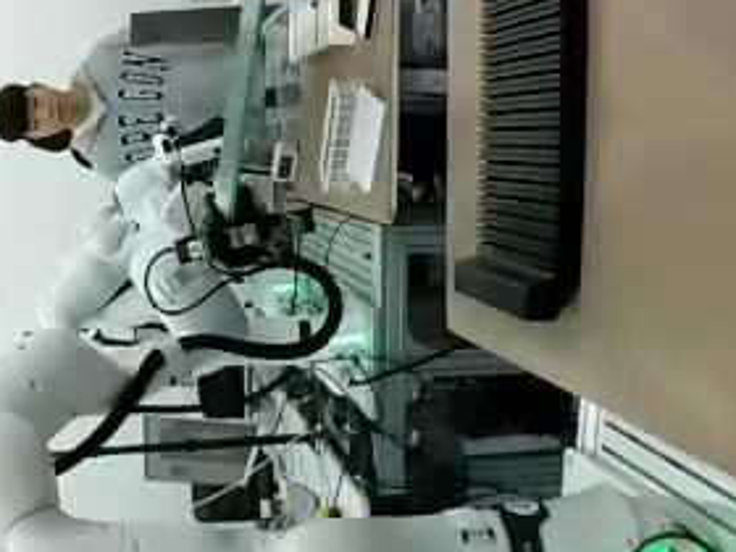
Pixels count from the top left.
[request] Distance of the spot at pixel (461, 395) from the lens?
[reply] I'd say 2.26 meters.
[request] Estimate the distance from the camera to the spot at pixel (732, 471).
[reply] The camera is 0.58 meters from the spot at pixel (732, 471).
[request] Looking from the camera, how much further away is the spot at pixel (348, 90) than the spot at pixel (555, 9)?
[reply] The gap is 1.33 meters.
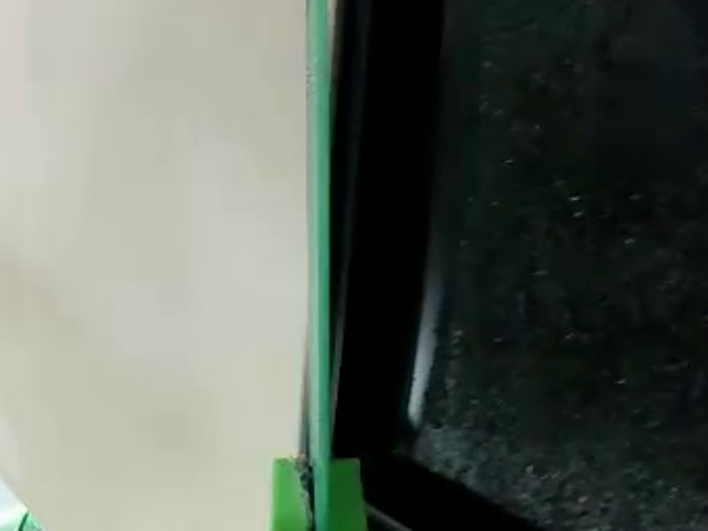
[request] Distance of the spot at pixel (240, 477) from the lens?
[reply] I'd say 0.29 meters.
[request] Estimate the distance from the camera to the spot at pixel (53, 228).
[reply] The camera is 0.40 meters from the spot at pixel (53, 228).
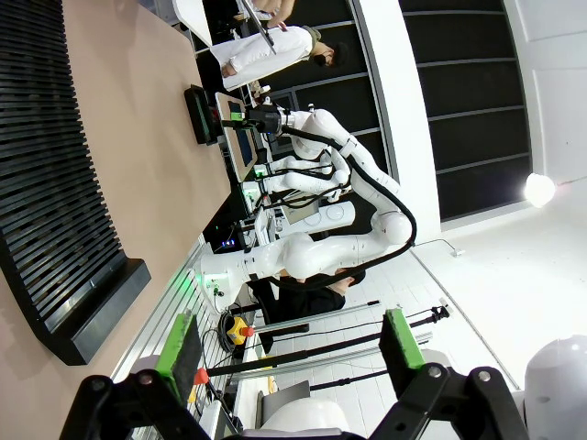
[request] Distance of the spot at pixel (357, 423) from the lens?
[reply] I'd say 2.53 meters.
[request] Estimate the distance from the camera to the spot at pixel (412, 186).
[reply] The camera is 4.95 meters from the spot at pixel (412, 186).
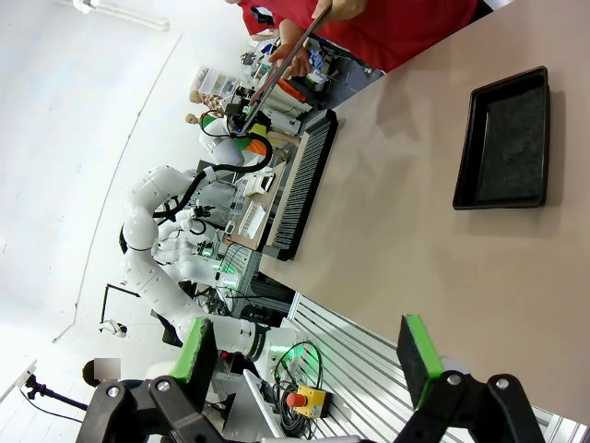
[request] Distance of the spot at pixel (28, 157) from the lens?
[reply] I'd say 3.99 meters.
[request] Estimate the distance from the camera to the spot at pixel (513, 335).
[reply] The camera is 0.28 meters from the spot at pixel (513, 335).
